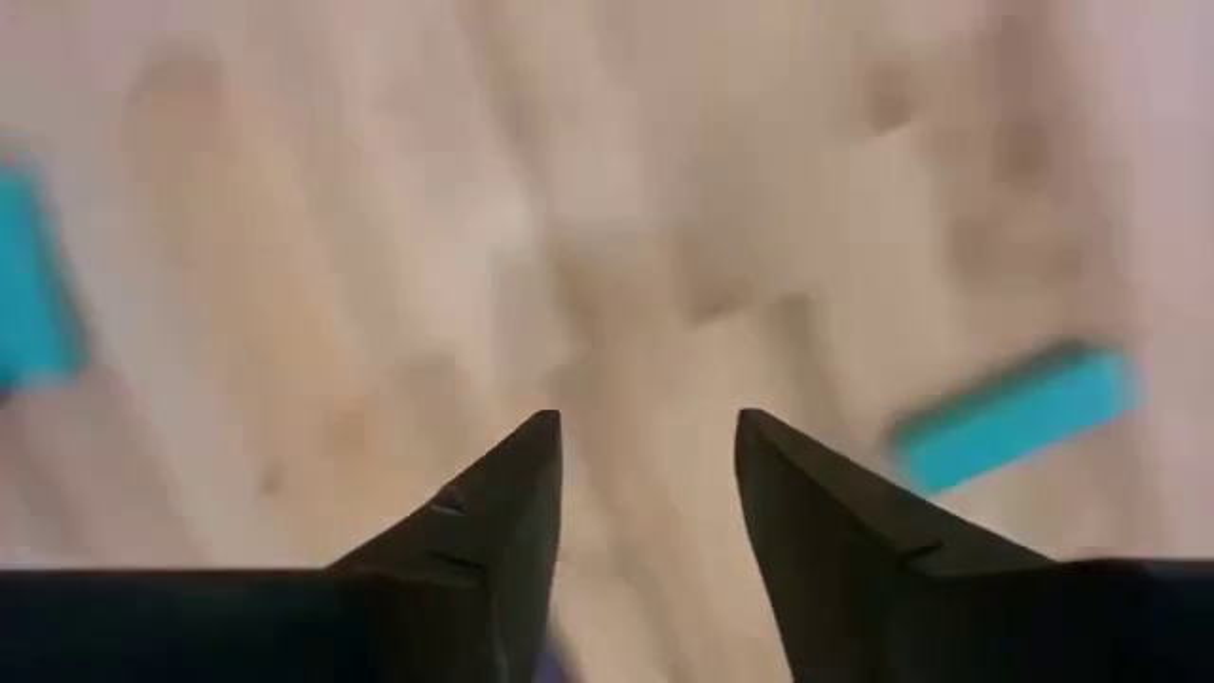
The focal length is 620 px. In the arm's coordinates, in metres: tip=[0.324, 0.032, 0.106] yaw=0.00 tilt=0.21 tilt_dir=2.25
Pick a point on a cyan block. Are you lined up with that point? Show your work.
Cyan block: at (1059, 397)
Spot straight below the gripper: (677, 324)
Error right in the picture ≈ 0.131 m
Error up in the picture ≈ -0.022 m
Picture right, in the arm's axes = (cos(yaw), sin(yaw)) = (cos(0.00), sin(0.00)) = (1.000, 0.000)
Picture up, in the arm's axes = (-sin(yaw), cos(yaw)) = (0.000, 1.000)
Move = error right · picture right + error up · picture up = 0.131 · (1.000, 0.000) + (-0.022) · (0.000, 1.000) = (0.131, -0.022) m
New position = tip + move = (0.324, 0.032) + (0.131, -0.022) = (0.455, 0.010) m
Distance to move = √(0.131² + (-0.022)²) = 0.133 m
Lined up (within 0.02 m)? 0.133 ≥ 0.02, so no
